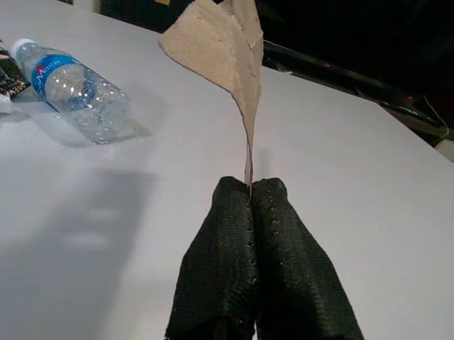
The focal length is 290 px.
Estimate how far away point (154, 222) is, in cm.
20.9
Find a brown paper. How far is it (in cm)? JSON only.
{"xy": [215, 39], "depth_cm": 11.0}
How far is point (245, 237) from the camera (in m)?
0.07
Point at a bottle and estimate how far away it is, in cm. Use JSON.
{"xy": [89, 100], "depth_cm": 25.1}
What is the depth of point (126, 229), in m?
0.20
